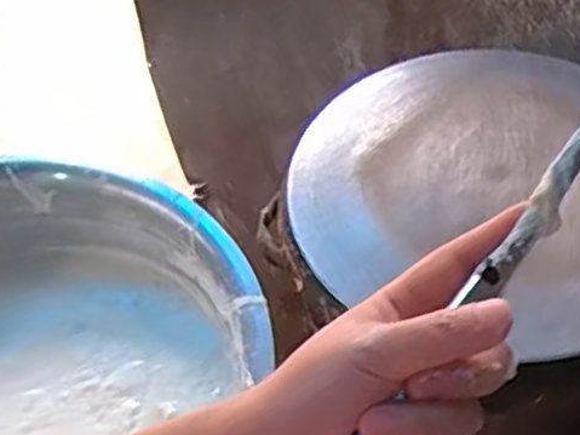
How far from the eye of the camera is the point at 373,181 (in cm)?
70.6

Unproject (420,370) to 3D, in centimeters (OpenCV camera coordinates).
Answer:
(4.9, 5.7, 28.4)

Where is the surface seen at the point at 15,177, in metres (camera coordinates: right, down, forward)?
(-0.310, -0.045, 0.942)

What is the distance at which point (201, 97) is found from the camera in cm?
116.7

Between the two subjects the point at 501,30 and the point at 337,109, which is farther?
the point at 501,30

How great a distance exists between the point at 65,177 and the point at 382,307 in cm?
67.5

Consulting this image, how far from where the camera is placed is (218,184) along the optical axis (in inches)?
50.71

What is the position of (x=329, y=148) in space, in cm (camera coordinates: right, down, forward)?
(4.0, -6.6, 74.7)

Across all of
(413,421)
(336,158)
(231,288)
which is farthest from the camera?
(231,288)

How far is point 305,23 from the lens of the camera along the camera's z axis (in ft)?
3.585

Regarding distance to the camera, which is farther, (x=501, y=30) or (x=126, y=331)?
(x=501, y=30)

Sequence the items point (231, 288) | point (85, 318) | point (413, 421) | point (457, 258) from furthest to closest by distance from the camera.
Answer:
point (85, 318), point (231, 288), point (457, 258), point (413, 421)

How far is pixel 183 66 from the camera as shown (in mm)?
1126

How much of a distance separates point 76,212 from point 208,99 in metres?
0.303

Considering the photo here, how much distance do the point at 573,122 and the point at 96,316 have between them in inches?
22.50

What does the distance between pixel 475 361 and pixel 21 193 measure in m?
0.771

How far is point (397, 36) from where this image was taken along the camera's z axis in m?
1.068

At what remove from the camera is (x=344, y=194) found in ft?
2.298

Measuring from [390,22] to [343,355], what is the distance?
0.841 m

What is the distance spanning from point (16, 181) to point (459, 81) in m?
0.520

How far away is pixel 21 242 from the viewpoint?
3.224 ft

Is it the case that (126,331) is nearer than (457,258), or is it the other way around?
(457,258)

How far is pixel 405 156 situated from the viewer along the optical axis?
2.352 feet
